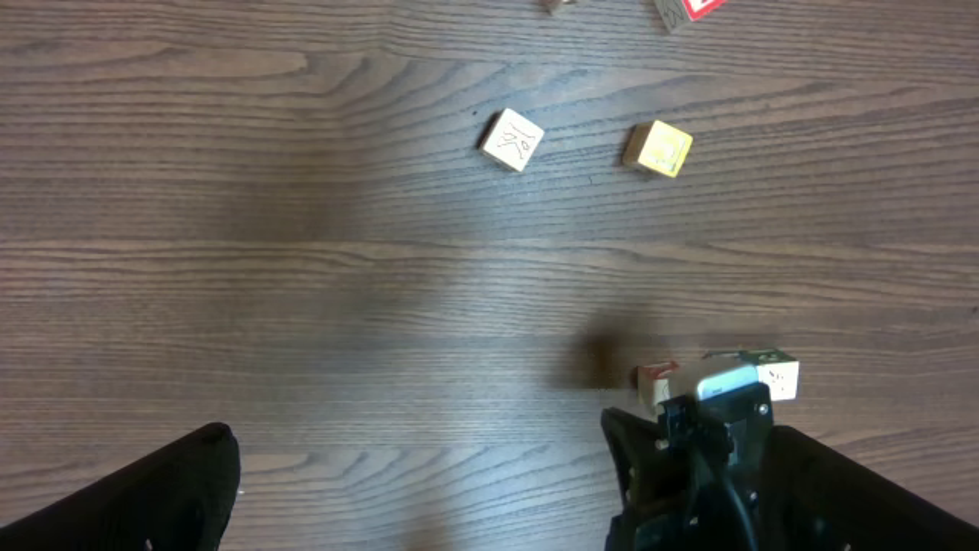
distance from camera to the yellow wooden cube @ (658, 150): 13 inches.
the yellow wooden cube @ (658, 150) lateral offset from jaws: 4 inches right.
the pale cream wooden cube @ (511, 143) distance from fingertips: 10 inches.
